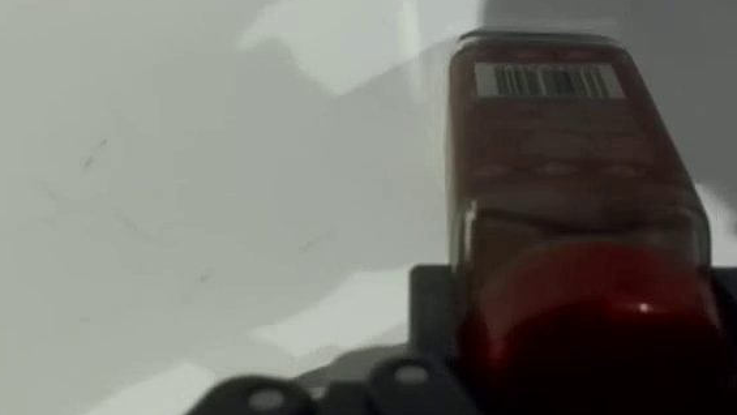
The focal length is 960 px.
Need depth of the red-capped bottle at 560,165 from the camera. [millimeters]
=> 164 mm
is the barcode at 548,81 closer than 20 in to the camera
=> yes
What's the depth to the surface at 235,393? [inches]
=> 4.7 in
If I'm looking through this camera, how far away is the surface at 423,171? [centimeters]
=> 24.5 cm
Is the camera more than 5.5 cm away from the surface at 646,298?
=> yes
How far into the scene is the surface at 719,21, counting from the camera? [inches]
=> 8.6 in
